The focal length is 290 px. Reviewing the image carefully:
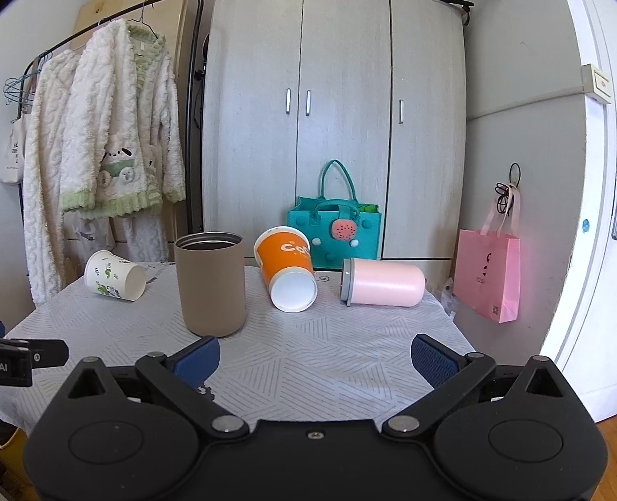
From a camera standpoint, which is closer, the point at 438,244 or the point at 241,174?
the point at 241,174

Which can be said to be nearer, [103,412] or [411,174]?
[103,412]

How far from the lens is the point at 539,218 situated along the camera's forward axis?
2.199ft

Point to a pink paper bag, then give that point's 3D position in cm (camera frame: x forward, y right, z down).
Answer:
[489,276], at (82.8, 58.0, 7.4)

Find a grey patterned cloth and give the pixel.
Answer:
[331, 352]

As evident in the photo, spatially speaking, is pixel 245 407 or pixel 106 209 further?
pixel 106 209

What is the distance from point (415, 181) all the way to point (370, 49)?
0.568 m

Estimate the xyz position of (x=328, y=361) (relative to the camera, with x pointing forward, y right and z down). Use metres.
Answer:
(0.278, 0.020, 0.109)

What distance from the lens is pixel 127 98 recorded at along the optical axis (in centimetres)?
66.5

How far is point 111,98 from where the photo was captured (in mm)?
604

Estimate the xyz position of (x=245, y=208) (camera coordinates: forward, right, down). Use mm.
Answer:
(1086, -235, -158)

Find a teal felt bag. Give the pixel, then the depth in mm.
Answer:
(335, 236), 917 mm

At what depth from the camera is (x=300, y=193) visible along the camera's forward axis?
108.7 cm

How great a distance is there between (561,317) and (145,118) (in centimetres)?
136.7

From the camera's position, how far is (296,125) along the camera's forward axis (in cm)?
101.8

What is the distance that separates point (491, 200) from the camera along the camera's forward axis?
95.0 centimetres

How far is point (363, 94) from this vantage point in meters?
0.999

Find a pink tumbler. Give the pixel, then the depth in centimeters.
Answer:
(383,282), 37.9 centimeters

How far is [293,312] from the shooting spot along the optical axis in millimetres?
370

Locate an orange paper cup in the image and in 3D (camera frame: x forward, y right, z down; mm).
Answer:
(289, 268), at (363, -23, 22)

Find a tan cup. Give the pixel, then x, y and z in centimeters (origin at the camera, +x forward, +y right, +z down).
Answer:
(210,284), at (28.2, -9.7, 3.2)

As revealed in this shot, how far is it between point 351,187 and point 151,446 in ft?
3.516

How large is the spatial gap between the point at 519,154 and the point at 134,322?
1.090m
